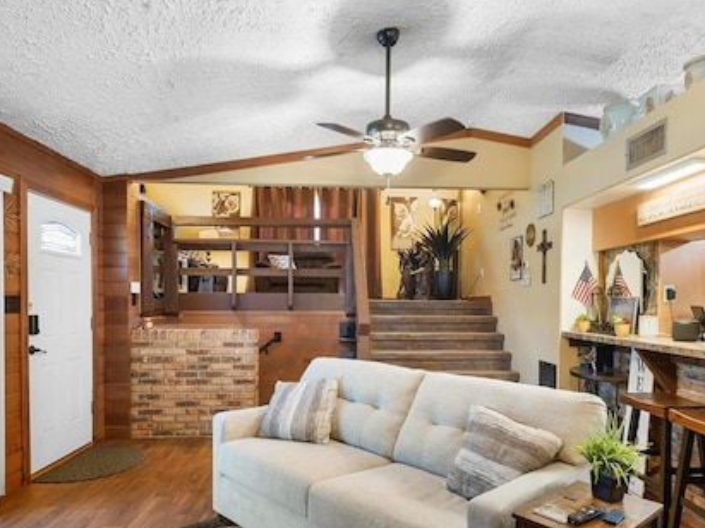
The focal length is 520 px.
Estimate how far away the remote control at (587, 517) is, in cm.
162.7
